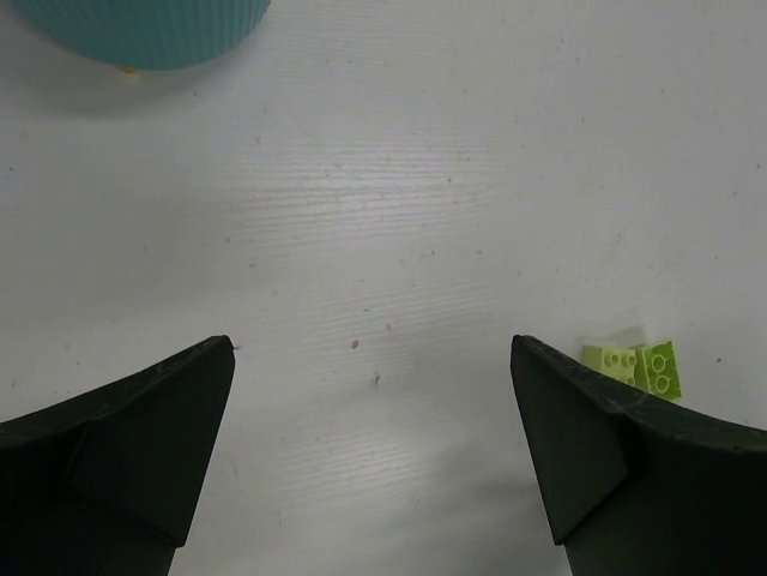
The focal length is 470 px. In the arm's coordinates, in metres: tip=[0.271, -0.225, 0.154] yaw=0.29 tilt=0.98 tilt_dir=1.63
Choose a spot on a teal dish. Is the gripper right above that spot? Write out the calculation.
Teal dish: pixel (144, 29)
Spot straight below the gripper: (301, 333)
Gap right in the image: about -0.078 m
Gap up in the image: about 0.132 m
Image right, in the arm's axes = (cos(yaw), sin(yaw)) = (cos(0.29), sin(0.29)) = (0.958, 0.286)
Image up, in the arm's axes = (-sin(yaw), cos(yaw)) = (-0.286, 0.958)
Move = gap right * image right + gap up * image up = -0.078 * (0.958, 0.286) + 0.132 * (-0.286, 0.958) = (-0.112, 0.104) m
Goal = tip + move = (0.271, -0.225) + (-0.112, 0.104) = (0.159, -0.121) m
Distance to move = sqrt((-0.112)^2 + 0.104^2) = 0.153 m
Lined up (within 0.02 m)? 0.153 >= 0.02, so no
